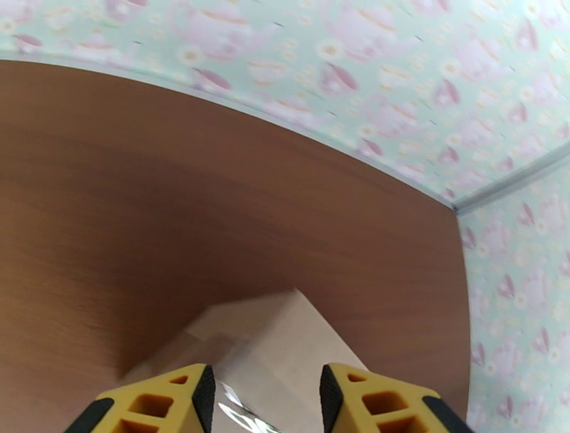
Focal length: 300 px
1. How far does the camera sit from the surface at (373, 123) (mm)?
479 mm.
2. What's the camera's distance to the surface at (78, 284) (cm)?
23.8 cm.
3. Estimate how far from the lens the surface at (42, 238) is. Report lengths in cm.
23.0 cm.
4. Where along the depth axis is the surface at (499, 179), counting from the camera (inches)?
23.5 in.
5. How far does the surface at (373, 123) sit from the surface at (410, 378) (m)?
0.443 m.
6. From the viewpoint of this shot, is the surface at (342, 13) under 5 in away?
No.
